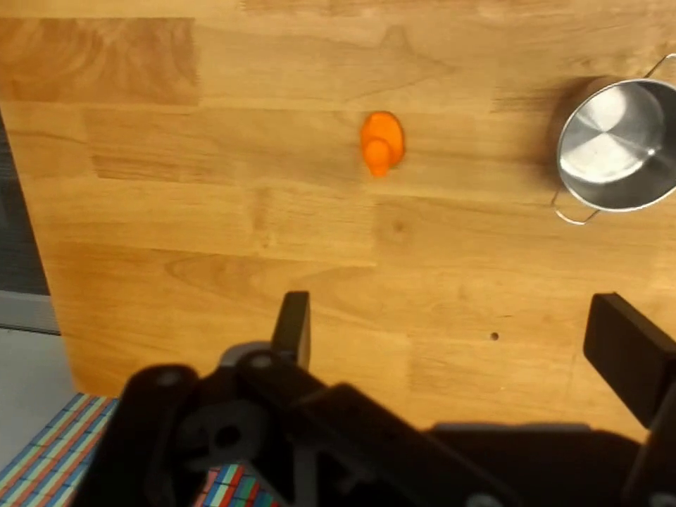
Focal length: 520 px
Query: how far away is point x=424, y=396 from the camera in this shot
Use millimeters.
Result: 578 mm
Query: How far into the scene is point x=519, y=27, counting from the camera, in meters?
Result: 0.409 m
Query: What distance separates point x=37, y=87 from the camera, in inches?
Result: 20.8 in
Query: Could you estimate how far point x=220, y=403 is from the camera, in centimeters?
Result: 11.1 cm
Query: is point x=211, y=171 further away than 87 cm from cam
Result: no
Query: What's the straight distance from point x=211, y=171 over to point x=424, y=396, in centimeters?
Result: 33.5 cm
